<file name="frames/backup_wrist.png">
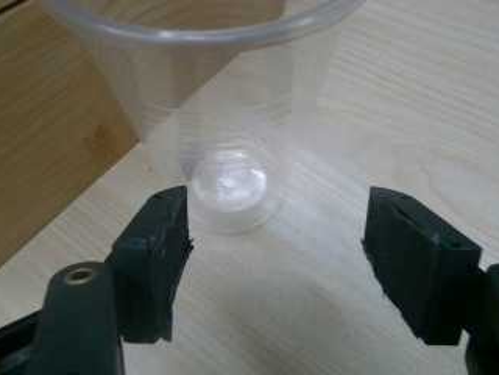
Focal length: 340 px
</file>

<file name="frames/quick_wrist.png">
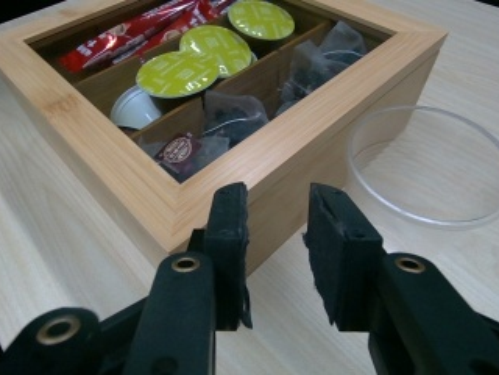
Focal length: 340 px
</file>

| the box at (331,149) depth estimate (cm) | 19 |
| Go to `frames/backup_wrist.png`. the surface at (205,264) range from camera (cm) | 13 |
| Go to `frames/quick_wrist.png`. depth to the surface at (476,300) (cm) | 20 |
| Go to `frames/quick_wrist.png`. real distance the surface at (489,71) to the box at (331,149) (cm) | 27 |
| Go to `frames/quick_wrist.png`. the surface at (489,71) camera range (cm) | 34 |
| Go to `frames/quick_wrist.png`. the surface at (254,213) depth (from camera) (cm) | 17 |
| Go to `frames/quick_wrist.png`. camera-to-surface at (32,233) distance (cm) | 24 |
